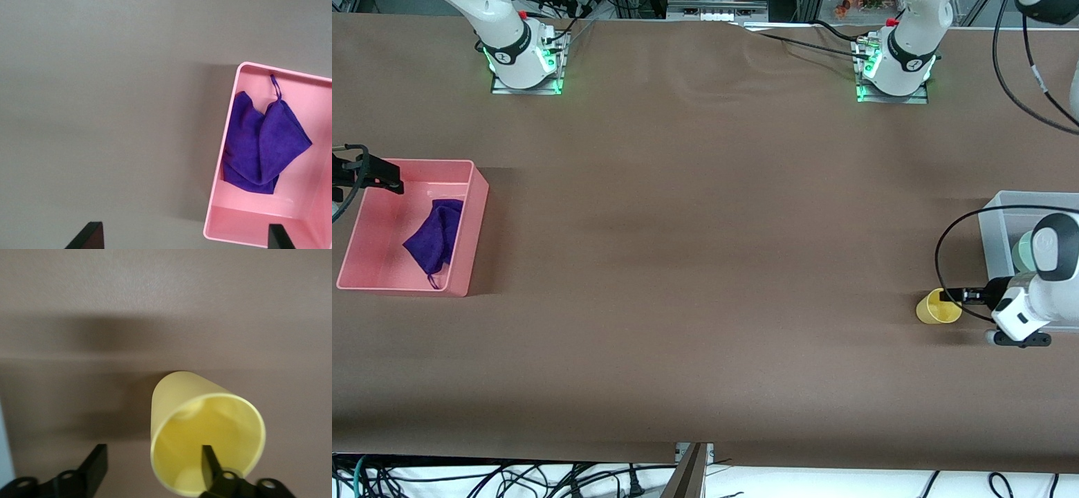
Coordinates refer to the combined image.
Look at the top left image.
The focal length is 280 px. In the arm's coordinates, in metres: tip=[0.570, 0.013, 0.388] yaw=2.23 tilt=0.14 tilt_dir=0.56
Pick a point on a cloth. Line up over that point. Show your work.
Cloth: pixel (261, 146)
Spot straight below the gripper: (202, 108)
Gap right in the picture ≈ 0.112 m
Gap up in the picture ≈ -0.068 m
Picture right, in the arm's axes = (cos(yaw), sin(yaw)) = (cos(2.23), sin(2.23)) = (-0.612, 0.790)
Picture up, in the arm's axes = (-sin(yaw), cos(yaw)) = (-0.790, -0.612)
Move = gap right × picture right + gap up × picture up = 0.112 × (-0.612, 0.790) + (-0.068) × (-0.790, -0.612) = (-0.015, 0.130) m
Goal = tip + move = (0.570, 0.013) + (-0.015, 0.130) = (0.555, 0.143) m
Length of the move = √((-0.015)² + 0.130²) = 0.131 m
Lined up before the move (within 0.02 m)? 0.131 ≥ 0.02, so no
